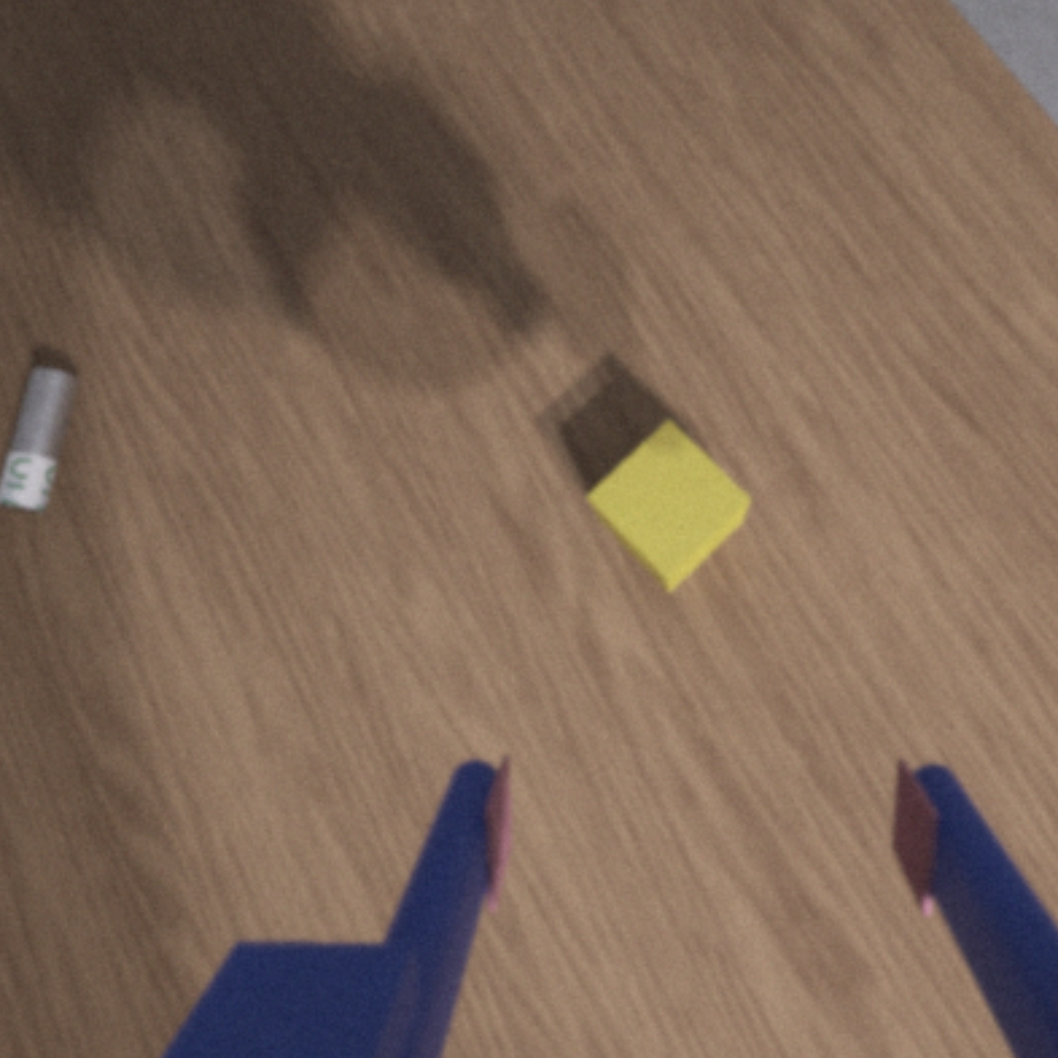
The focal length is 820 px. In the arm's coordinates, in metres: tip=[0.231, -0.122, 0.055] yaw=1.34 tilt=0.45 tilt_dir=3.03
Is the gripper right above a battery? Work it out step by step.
Battery: pixel (36, 440)
Where the gripper would land: (693, 743)
Error right in the picture ≈ -0.230 m
Error up in the picture ≈ 0.098 m
Picture right, in the arm's axes = (cos(yaw), sin(yaw)) = (cos(1.34), sin(1.34)) = (0.229, 0.973)
Picture up, in the arm's axes = (-sin(yaw), cos(yaw)) = (-0.973, 0.229)
Move = error right × picture right + error up × picture up = -0.230 × (0.229, 0.973) + 0.098 × (-0.973, 0.229) = (-0.148, -0.201) m
Goal = tip + move = (0.231, -0.122) + (-0.148, -0.201) = (0.083, -0.323) m
Length of the move = √((-0.148)² + (-0.201)²) = 0.250 m
Lined up (within 0.02 m)? 0.250 ≥ 0.02, so no
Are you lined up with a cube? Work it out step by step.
Cube: pixel (668, 504)
Where the gripper would land: (693, 743)
Error right in the picture ≈ -0.007 m
Error up in the picture ≈ 0.070 m
Picture right, in the arm's axes = (cos(yaw), sin(yaw)) = (cos(1.34), sin(1.34)) = (0.229, 0.973)
Picture up, in the arm's axes = (-sin(yaw), cos(yaw)) = (-0.973, 0.229)
Move = error right × picture right + error up × picture up = -0.007 × (0.229, 0.973) + 0.070 × (-0.973, 0.229) = (-0.070, 0.009) m
Goal = tip + move = (0.231, -0.122) + (-0.070, 0.009) = (0.161, -0.113) m
Length of the move = √((-0.070)² + 0.009²) = 0.071 m
Lined up (within 0.02 m)? 0.071 ≥ 0.02, so no
